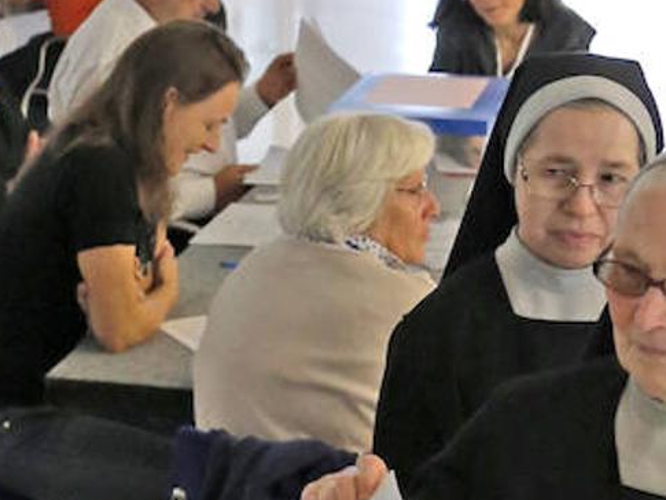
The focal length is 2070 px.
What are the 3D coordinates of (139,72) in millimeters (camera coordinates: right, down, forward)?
(-388, -356, 4157)

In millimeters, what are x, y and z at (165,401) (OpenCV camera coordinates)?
(-322, 291, 3959)

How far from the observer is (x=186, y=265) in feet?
14.9

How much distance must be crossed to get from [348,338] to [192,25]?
1094 mm

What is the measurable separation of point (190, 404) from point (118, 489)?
213 mm

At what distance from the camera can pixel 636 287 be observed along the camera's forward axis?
6.59 feet

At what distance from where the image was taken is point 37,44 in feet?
22.8

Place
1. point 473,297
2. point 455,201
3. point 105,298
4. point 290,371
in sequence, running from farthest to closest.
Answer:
1. point 455,201
2. point 105,298
3. point 290,371
4. point 473,297

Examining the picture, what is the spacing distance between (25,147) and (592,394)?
3.53 m

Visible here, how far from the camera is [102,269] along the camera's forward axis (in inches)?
156

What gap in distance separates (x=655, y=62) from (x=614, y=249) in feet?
27.1

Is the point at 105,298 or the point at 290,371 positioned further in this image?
the point at 105,298

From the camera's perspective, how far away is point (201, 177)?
541cm

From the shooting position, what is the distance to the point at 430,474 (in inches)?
84.7

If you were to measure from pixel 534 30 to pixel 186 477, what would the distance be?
301cm

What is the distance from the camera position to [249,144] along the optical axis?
27.9ft

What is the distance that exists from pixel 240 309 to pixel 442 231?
1.35 m

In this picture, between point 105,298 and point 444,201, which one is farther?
point 444,201

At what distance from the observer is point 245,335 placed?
11.2 feet

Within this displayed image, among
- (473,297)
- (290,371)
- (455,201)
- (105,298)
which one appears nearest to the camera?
(473,297)

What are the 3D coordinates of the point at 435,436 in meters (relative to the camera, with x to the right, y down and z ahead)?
(0.13, 0.24, 2.70)

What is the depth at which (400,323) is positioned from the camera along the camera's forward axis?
2.78 metres

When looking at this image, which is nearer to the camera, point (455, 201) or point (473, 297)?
point (473, 297)
